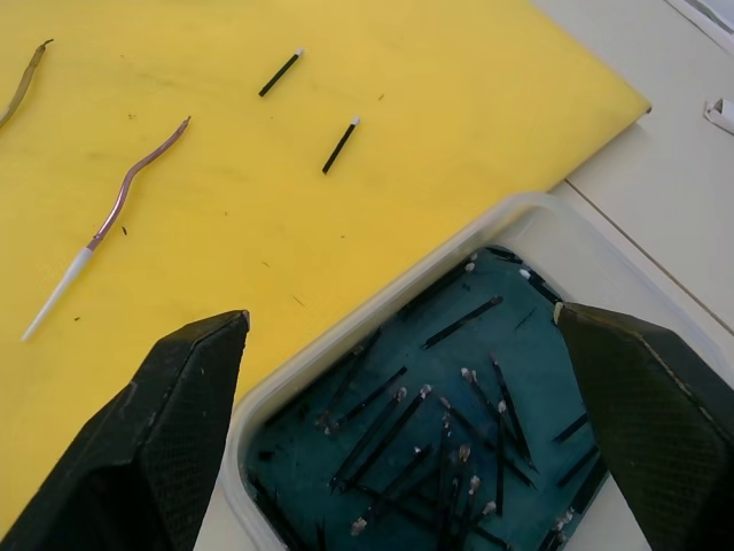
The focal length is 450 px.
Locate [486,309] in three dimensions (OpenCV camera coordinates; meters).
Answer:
(0.064, 0.020, 0.239)

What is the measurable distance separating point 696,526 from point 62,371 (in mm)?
212

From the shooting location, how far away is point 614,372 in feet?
0.263

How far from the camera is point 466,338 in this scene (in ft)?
0.751

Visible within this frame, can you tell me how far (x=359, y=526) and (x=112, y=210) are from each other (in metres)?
0.183

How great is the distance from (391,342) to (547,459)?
0.095 metres

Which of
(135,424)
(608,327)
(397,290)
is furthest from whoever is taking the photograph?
(397,290)

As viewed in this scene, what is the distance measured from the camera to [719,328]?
0.313 meters

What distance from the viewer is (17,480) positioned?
16.4cm

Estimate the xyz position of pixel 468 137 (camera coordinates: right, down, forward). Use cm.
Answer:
(7.0, -9.3, 30.9)

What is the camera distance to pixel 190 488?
0.070 meters

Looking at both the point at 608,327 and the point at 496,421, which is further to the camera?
the point at 496,421

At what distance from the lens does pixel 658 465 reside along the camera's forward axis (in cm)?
6.9

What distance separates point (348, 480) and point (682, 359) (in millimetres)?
151

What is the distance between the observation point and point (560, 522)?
7.99 inches

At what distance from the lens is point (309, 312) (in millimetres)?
223

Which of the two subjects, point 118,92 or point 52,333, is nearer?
point 52,333

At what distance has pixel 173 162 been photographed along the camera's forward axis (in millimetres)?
239

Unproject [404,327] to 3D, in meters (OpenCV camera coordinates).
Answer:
(0.018, 0.028, 0.221)

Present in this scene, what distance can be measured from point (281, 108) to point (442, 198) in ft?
0.375

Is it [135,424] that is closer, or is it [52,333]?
[135,424]

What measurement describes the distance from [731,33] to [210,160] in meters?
0.628

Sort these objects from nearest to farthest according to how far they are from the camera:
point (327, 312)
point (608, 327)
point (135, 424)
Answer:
point (135, 424) < point (608, 327) < point (327, 312)
